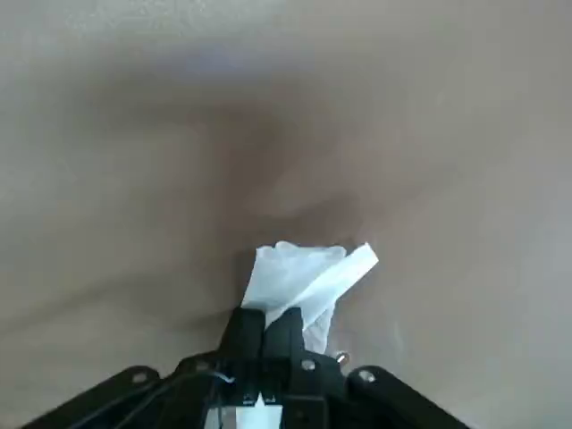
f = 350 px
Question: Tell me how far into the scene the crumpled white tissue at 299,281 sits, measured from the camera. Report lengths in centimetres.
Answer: 16.3

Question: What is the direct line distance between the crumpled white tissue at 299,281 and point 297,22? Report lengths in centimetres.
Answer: 10.7

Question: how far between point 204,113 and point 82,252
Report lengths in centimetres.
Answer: 7.7

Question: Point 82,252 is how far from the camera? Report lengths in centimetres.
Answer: 14.2

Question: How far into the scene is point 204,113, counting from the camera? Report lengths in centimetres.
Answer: 12.7

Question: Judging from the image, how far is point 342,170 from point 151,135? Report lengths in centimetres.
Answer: 7.7

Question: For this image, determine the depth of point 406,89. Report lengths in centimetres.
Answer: 13.7

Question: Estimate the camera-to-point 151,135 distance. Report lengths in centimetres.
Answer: 12.7

